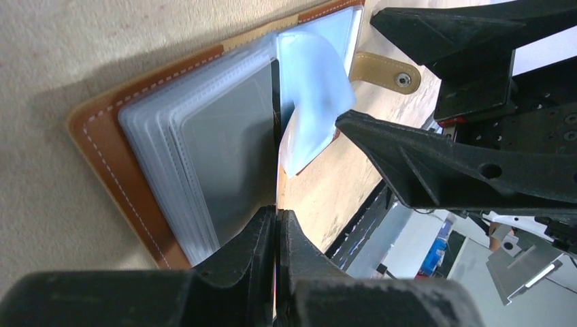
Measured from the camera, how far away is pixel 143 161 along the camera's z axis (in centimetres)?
9.3

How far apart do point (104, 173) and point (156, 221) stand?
30 millimetres

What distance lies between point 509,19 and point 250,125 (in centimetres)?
16.6

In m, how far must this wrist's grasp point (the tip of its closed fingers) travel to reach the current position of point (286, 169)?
0.032

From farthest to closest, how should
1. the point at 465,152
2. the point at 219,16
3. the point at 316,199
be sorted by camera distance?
the point at 316,199, the point at 465,152, the point at 219,16

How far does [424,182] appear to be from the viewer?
6.77 inches

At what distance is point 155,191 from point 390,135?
0.121 meters

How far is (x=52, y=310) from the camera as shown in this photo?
0.099 feet

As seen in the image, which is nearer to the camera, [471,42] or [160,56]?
[160,56]

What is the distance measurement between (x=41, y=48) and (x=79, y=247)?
66 millimetres

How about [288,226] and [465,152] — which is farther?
[465,152]

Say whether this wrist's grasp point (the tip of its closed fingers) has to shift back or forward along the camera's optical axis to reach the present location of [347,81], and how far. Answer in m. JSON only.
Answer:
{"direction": "forward", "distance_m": 0.027}

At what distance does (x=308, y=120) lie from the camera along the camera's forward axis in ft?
0.572

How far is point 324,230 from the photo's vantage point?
332 millimetres

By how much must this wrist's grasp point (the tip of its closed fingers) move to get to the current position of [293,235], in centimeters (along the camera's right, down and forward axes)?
(0.8, 0.0, -4.5)

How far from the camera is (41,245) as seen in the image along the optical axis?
9.1cm

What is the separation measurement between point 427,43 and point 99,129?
201 mm

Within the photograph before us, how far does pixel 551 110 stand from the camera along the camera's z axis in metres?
0.156

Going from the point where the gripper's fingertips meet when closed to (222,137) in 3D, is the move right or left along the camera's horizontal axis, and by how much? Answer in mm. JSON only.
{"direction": "left", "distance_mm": 19}

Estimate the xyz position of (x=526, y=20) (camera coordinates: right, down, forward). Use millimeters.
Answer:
(133, -83, 165)

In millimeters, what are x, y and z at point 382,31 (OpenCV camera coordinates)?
(63, -94, 203)

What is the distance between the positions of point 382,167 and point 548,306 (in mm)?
3714

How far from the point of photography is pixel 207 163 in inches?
4.24

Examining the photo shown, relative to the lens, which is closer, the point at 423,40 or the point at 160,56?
the point at 160,56

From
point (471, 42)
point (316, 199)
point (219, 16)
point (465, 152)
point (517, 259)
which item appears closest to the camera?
point (219, 16)

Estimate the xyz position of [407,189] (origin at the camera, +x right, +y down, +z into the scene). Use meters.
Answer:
(0.074, 0.015, 0.189)

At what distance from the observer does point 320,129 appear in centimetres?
18.8
